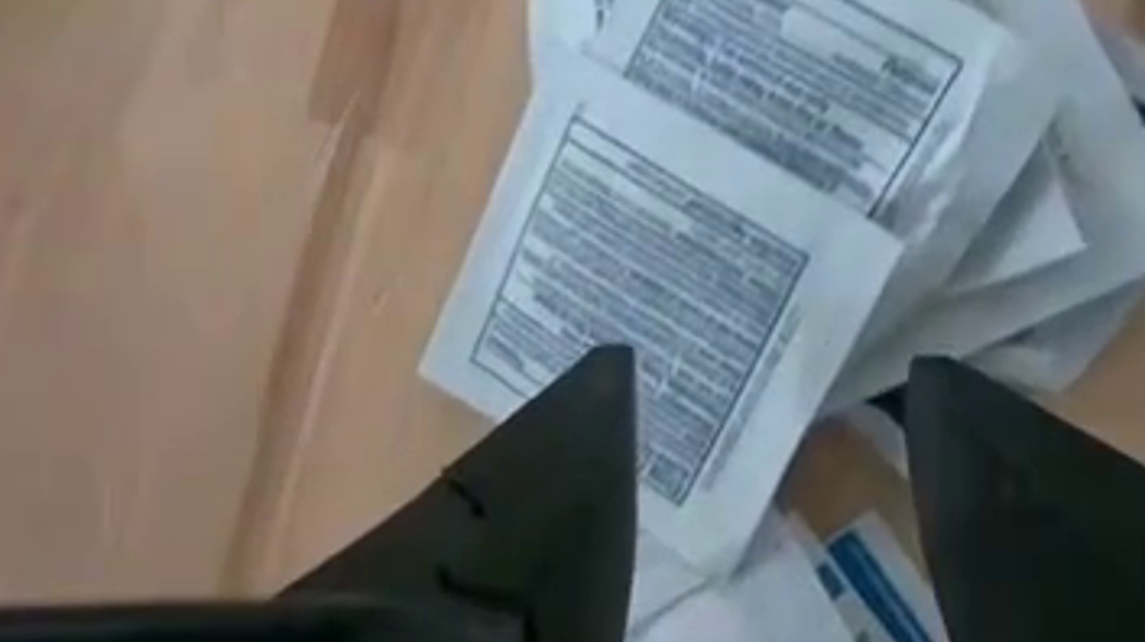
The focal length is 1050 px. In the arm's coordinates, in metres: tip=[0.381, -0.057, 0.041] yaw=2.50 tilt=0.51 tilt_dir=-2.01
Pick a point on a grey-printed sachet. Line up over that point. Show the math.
Grey-printed sachet: pixel (673, 280)
Spot straight below the gripper: (783, 395)
Offset right in the picture ≈ -0.013 m
Offset up in the picture ≈ 0.014 m
Picture right, in the arm's axes = (cos(yaw), sin(yaw)) = (cos(2.50), sin(2.50)) = (-0.801, 0.598)
Picture up, in the arm's axes = (-sin(yaw), cos(yaw)) = (-0.598, -0.801)
Move = offset right × picture right + offset up × picture up = -0.013 × (-0.801, 0.598) + 0.014 × (-0.598, -0.801) = (0.002, -0.019) m
Target = tip + move = (0.381, -0.057) + (0.002, -0.019) = (0.383, -0.076) m
Distance to move = √(0.002² + (-0.019)²) = 0.019 m
Lined up before moving (within 0.02 m)? 0.019 < 0.02, so yes
